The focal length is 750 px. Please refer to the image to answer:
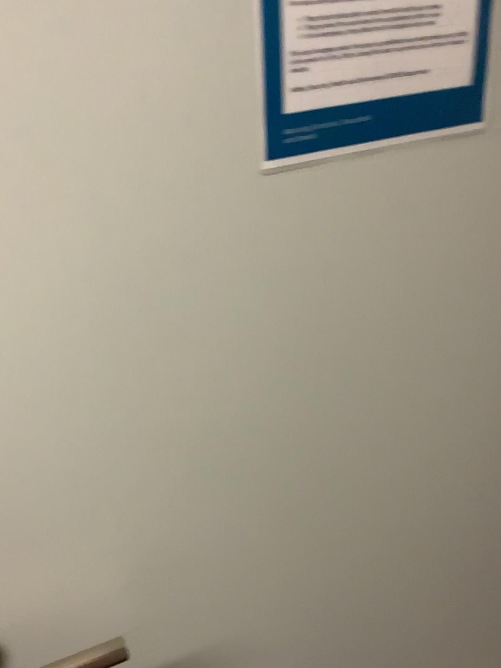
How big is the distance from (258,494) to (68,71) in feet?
1.24

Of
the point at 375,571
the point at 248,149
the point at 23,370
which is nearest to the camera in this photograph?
the point at 23,370

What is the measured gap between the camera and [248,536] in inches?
26.1

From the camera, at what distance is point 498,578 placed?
0.88 metres

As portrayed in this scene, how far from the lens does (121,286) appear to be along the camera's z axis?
0.52 metres

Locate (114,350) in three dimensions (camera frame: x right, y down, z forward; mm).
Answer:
(-98, 12, 538)

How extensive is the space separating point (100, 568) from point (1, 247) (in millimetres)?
277

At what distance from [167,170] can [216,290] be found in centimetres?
10

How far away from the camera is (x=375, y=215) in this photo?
0.61 metres

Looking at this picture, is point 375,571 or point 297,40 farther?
point 375,571

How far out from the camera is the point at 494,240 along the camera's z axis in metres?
0.68

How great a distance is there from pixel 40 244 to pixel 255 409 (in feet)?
0.76

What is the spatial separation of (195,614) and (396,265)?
356mm

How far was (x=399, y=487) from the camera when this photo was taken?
2.43 feet

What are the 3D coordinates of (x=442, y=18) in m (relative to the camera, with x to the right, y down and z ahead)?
(0.14, -0.24, 0.58)

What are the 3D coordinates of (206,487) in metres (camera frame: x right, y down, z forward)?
(-0.04, 0.13, 0.62)

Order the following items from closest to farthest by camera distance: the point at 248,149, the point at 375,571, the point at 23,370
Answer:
1. the point at 23,370
2. the point at 248,149
3. the point at 375,571

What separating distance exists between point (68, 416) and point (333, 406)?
9.4 inches

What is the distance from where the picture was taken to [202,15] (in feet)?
1.60

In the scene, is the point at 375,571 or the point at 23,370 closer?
the point at 23,370

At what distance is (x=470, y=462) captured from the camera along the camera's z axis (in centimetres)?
78

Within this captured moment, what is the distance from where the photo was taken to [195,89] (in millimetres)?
503
